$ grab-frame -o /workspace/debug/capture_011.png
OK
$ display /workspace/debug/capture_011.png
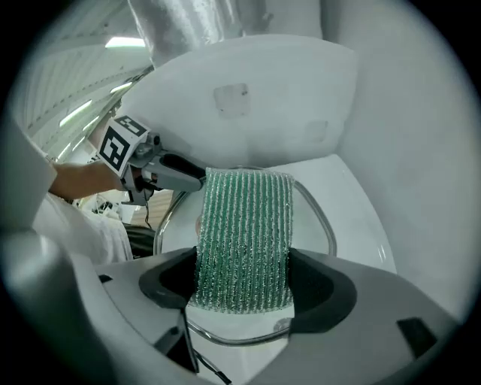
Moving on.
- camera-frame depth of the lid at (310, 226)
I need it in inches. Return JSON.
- {"value_in": 6.6}
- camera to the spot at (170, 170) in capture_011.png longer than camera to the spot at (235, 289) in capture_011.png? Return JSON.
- {"value": true}
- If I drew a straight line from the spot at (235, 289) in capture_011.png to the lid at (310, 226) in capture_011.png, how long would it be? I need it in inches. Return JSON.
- {"value_in": 6.1}
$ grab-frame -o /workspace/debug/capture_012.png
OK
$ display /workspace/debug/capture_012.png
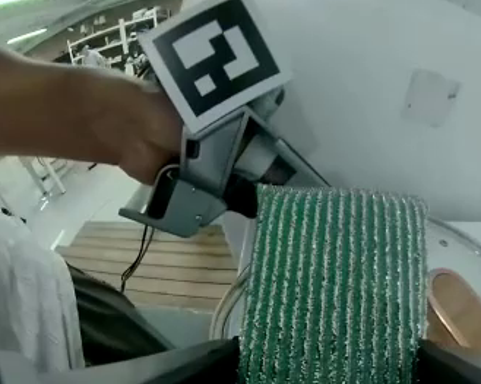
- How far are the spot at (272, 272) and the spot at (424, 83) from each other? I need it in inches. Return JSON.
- {"value_in": 9.1}
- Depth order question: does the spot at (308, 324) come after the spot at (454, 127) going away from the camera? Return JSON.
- {"value": false}
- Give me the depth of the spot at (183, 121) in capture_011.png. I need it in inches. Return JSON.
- {"value_in": 7.3}
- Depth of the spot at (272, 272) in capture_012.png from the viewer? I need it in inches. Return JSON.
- {"value_in": 3.4}
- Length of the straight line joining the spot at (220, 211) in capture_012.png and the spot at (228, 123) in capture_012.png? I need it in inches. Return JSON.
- {"value_in": 2.9}
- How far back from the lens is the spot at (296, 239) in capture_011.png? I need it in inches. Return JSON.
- {"value_in": 6.5}
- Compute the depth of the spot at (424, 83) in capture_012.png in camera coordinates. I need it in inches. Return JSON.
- {"value_in": 6.4}
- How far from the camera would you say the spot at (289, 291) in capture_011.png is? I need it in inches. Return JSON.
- {"value_in": 2.7}
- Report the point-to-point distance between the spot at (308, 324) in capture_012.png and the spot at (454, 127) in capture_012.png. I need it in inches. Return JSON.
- {"value_in": 10.3}
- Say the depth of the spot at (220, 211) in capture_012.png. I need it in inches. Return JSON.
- {"value_in": 7.1}
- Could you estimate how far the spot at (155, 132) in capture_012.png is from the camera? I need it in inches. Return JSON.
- {"value_in": 5.8}
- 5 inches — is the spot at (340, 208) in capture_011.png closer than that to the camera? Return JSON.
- {"value": false}
